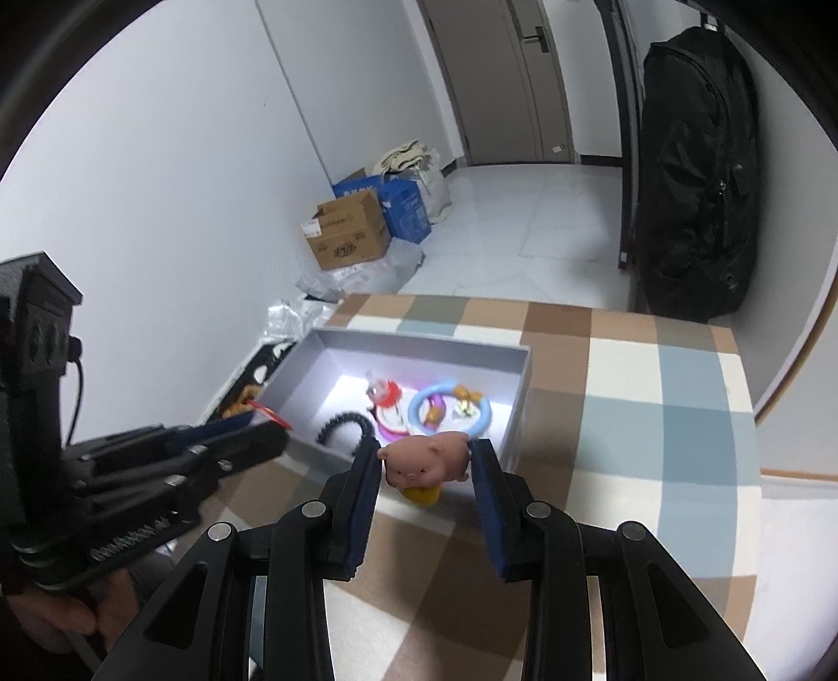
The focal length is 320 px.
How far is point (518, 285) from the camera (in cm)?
100.3
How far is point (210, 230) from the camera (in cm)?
77.7
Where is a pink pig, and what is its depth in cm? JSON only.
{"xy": [427, 459], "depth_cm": 10.4}
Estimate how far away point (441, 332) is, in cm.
30.9
